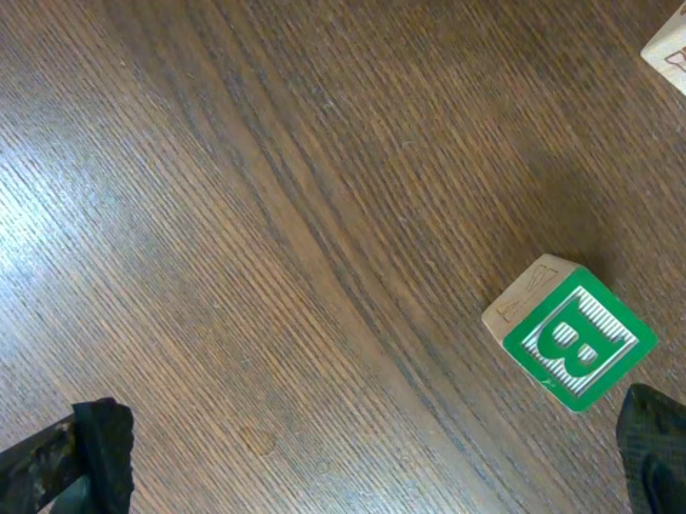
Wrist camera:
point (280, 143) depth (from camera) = 7.2 inches
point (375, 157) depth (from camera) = 7.1 inches
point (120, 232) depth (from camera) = 7.7 inches
